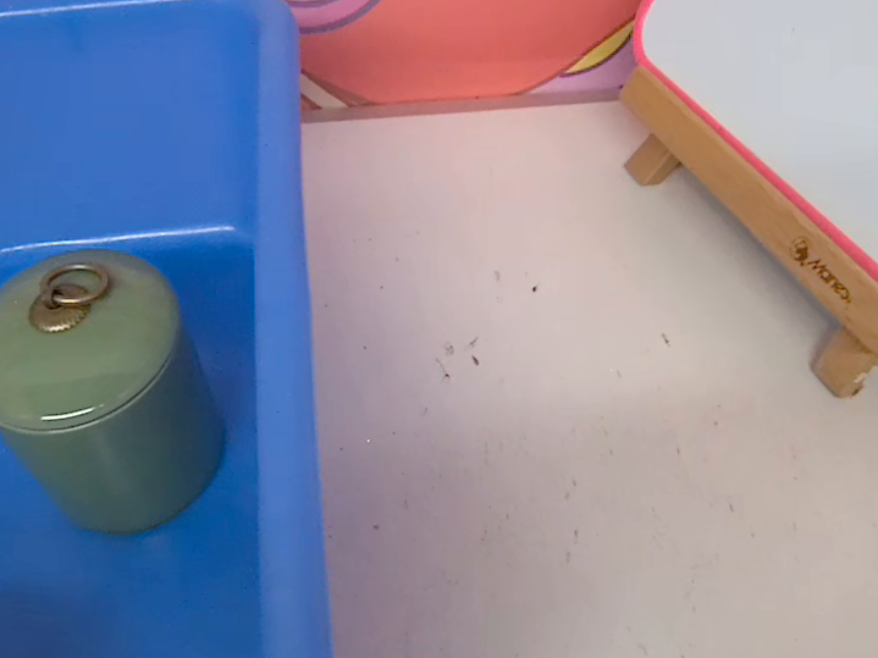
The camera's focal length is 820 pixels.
<question>If you counted objects on each side of the photo's vertical midline, which side's count, left or right, would leave out the green canister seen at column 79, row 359?</question>
<answer>right</answer>
<question>Assuming grippers parked at each side edge of the image and the closer one picks things up, will the left gripper pick up the green canister?</question>
<answer>yes</answer>
